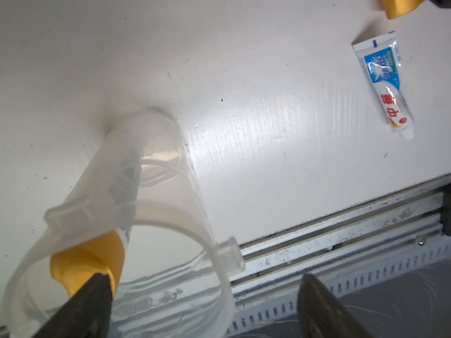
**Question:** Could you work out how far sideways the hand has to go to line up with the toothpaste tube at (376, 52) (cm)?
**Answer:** 14.3 cm to the right

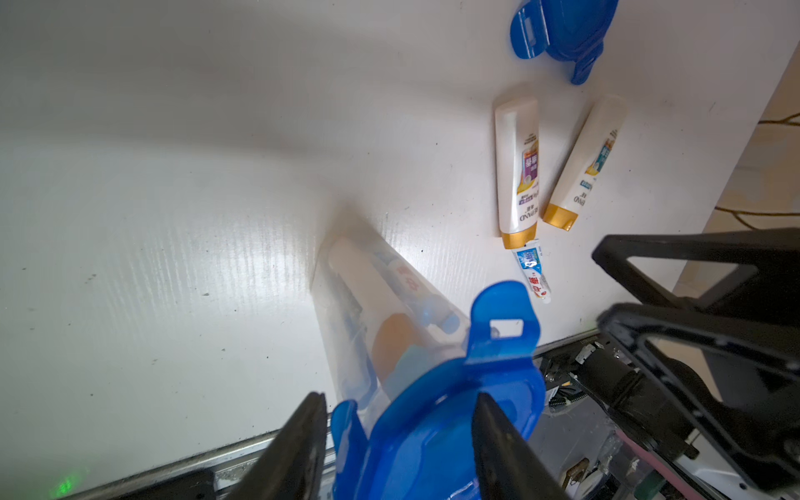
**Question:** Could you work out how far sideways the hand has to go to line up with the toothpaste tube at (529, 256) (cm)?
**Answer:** 13.7 cm to the right

